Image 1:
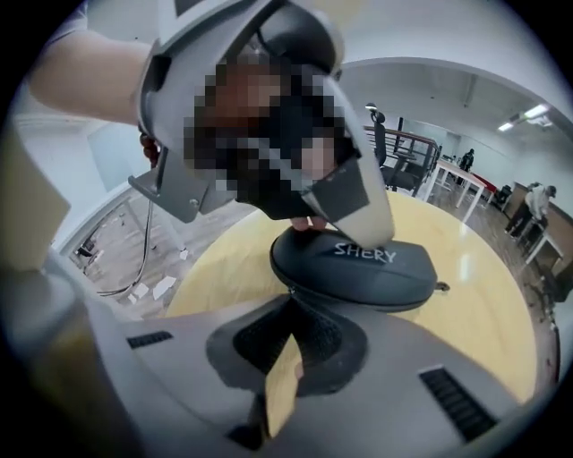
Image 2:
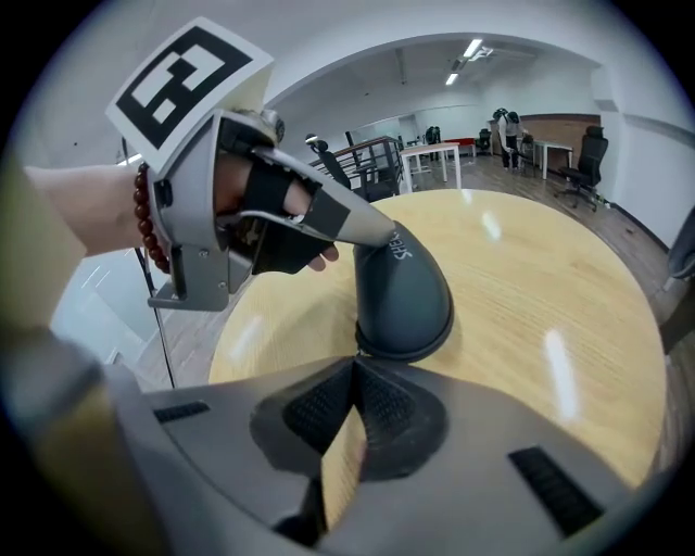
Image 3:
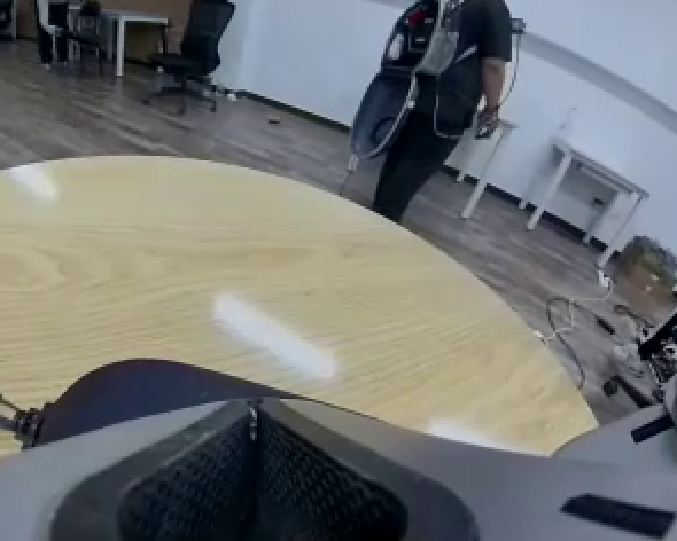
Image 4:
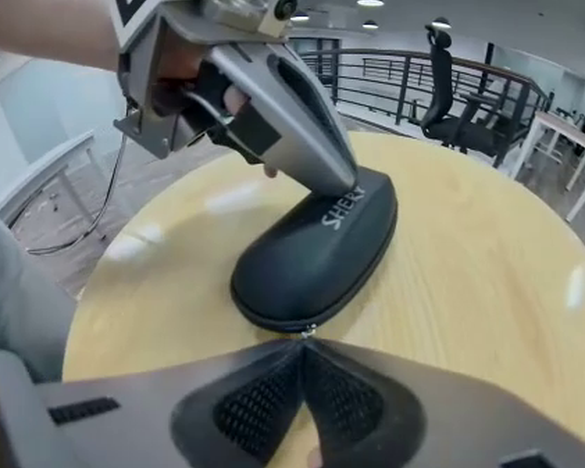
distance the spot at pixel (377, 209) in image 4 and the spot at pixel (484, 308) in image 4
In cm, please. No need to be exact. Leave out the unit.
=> 12
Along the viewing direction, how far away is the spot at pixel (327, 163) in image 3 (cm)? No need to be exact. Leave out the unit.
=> 271
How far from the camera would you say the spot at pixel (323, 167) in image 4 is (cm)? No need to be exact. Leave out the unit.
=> 11
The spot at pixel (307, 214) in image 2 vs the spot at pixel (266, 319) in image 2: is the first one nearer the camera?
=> yes
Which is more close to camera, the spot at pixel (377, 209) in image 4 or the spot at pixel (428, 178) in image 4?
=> spot at pixel (377, 209) in image 4
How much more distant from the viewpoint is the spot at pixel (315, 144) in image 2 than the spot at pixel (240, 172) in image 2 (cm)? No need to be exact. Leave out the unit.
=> 137
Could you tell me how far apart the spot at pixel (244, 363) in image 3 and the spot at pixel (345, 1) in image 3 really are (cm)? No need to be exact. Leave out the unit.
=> 375
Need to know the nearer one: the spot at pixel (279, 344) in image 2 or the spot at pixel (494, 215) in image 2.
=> spot at pixel (279, 344) in image 2
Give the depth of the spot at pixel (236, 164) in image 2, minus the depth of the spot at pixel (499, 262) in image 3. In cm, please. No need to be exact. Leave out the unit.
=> -227
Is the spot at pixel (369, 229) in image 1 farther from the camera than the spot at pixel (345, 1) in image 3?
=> no
